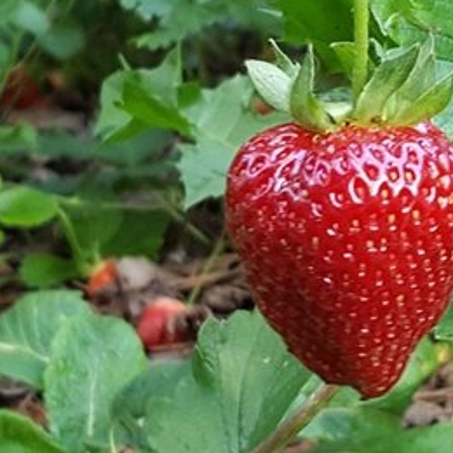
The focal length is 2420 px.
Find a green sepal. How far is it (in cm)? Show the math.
Location: (405, 89)
Edges: (352, 121), (434, 68)
Apparent span = sqrt((434 - 352)**2 + (121 - 68)**2) = 98 px
Actual span ~ 1.3 cm
Depth = focal length * actual span / apparent span = 2420 * 1.3 / 98 = 32.1 cm
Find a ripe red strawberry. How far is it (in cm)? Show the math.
Location: (352, 241)
Edges: (338, 133), (373, 394)
Apparent span = sqrt((373 - 338)**2 + (394 - 133)**2) = 263 px
Actual span ~ 3.5 cm
Depth = focal length * actual span / apparent span = 2420 * 3.5 / 263 = 32.2 cm
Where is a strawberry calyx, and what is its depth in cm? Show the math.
Location: (371, 105)
Edges: (258, 93), (452, 89)
Apparent span = sqrt((452 - 258)**2 + (93 - 89)**2) = 194 px
Actual span ~ 2.6 cm
Depth = focal length * actual span / apparent span = 2420 * 2.6 / 194 = 32.4 cm
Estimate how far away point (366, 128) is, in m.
0.324
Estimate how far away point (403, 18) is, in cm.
36.0
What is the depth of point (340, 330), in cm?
32.3
